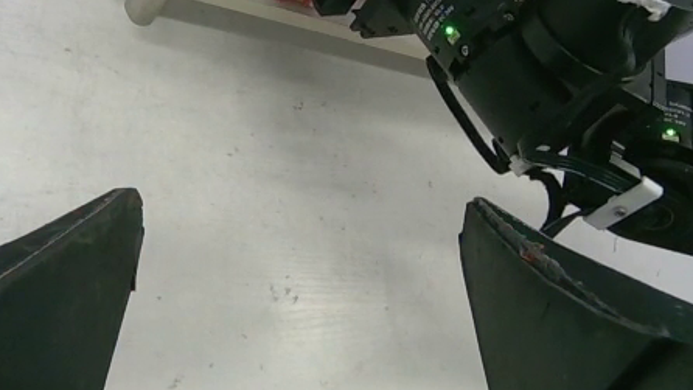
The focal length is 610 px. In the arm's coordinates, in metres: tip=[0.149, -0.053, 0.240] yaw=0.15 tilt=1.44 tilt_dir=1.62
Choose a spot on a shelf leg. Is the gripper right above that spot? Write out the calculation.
Shelf leg: at (145, 2)
Spot straight below the gripper: (50, 348)
Gap right in the image ~ 0.006 m
Gap up in the image ~ 0.219 m
Image right, in the arm's axes = (cos(yaw), sin(yaw)) = (cos(0.15), sin(0.15)) = (0.989, 0.149)
Image up, in the arm's axes = (-sin(yaw), cos(yaw)) = (-0.149, 0.989)
Move = gap right * image right + gap up * image up = 0.006 * (0.989, 0.149) + 0.219 * (-0.149, 0.989) = (-0.027, 0.217) m
Goal = tip + move = (0.149, -0.053) + (-0.027, 0.217) = (0.122, 0.164) m
Length of the move = sqrt((-0.027)**2 + 0.217**2) = 0.219 m
Lined up (within 0.02 m)? 0.219 >= 0.02, so no
